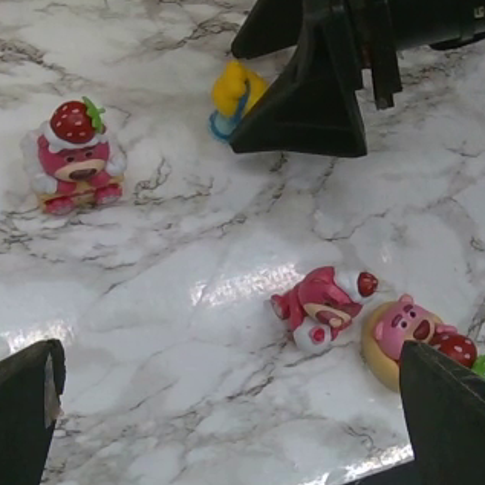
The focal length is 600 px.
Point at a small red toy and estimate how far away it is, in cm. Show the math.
Position in the image: (328, 300)
Opposite edges: (310, 272), (346, 326)
Size in pixels = sqrt((346 - 310)^2 + (326 - 272)^2) = 65 px
True size: about 3.7 cm
Distance = focal length * true size / size in pixels = 600 * 3.7 / 65 = 34.2 cm
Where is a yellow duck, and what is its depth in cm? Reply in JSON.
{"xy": [239, 89], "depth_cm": 33.9}
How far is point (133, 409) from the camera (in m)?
0.332
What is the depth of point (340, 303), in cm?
32.4
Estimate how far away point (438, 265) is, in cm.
40.9
